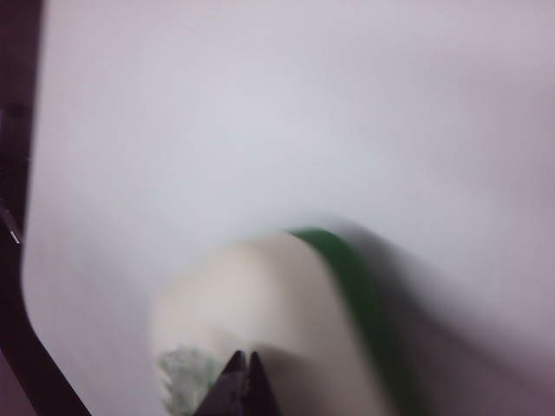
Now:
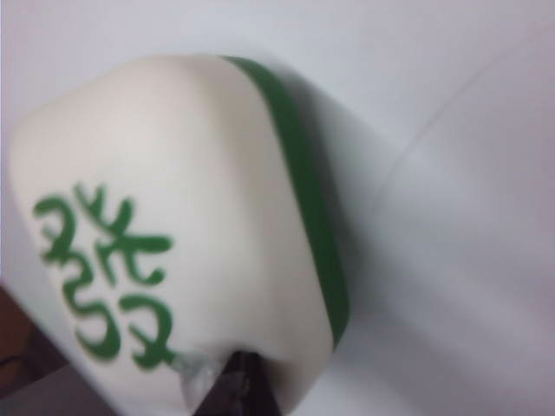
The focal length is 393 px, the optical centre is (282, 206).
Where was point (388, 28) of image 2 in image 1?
[379, 184]
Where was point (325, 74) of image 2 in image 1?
[340, 224]
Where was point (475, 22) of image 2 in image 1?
[444, 170]
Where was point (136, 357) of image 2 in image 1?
out of view
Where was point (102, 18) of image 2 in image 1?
[175, 207]
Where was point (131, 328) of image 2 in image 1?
out of view
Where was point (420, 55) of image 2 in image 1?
[409, 200]
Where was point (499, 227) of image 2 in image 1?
[522, 338]
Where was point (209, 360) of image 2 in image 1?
out of view
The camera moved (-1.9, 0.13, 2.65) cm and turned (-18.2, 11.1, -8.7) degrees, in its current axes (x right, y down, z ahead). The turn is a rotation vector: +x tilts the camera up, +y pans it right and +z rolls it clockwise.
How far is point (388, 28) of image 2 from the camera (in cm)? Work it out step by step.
Match in image 1: (379, 184)
Lens distortion: small
Corrected for the turn = (379, 184) rotated by (18.2, -11.1, 8.7) degrees = (316, 65)
Shift in x = 316 - 388 = -72 px
Pixels from centre = 316 - 282 = 34 px
Depth = (focal length · move right - pixels from centre · move ahead) / shift = (393 · (-1.9) - 34 · 2.65) / (-72) = (-746.7 - 90.1) / (-72) = -836.8 / (-72) = 11.6 cm
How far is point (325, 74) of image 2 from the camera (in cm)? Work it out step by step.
Match in image 1: (340, 224)
Lens distortion: small
Corrected for the turn = (340, 224) rotated by (18.2, -11.1, 8.7) degrees = (270, 100)
Shift in x = 270 - 325 = -55 px
Pixels from centre = 270 - 282 = -12 px
Depth = (focal length · move right - pixels from centre · move ahead) / shift = (393 · (-1.9) - (-12) · 2.65) / (-55) = (-746.7 - (-31.8)) / (-55) = -714.9 / (-55) = 13.0 cm
